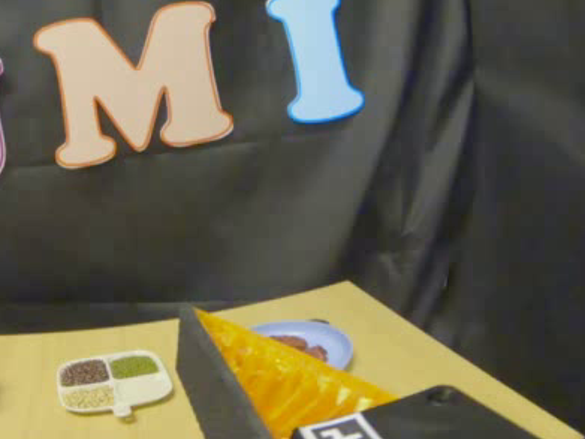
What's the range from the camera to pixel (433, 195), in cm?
101.8 centimetres

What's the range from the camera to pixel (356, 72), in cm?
95.8 centimetres

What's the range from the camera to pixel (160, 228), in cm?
93.0 centimetres

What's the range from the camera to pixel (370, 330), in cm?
78.6 centimetres

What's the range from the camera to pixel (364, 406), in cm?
10.9 centimetres

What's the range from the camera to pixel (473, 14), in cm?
97.2 centimetres

